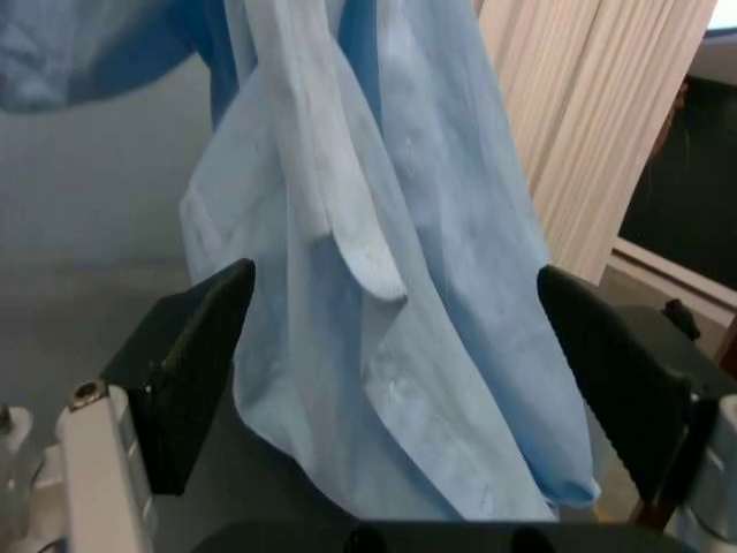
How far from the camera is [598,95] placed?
1.040m

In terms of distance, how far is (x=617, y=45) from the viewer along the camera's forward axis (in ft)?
3.368

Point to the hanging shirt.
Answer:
[380, 278]

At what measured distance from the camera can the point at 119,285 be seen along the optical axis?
0.461 meters

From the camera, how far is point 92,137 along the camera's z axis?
46.2cm

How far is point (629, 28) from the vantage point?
101.4cm

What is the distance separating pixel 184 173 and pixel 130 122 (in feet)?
0.283

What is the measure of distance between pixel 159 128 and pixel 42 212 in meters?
0.157

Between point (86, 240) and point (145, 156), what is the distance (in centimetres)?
11.2

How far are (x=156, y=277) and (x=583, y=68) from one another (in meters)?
1.123

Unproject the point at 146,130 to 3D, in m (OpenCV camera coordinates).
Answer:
(-0.296, -0.150, 0.503)

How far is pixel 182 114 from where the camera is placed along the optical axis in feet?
1.742

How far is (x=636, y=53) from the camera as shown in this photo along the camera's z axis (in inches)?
40.22

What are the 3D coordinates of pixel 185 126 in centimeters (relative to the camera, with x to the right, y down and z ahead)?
(-26.0, -16.5, 54.0)

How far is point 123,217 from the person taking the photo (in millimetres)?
514
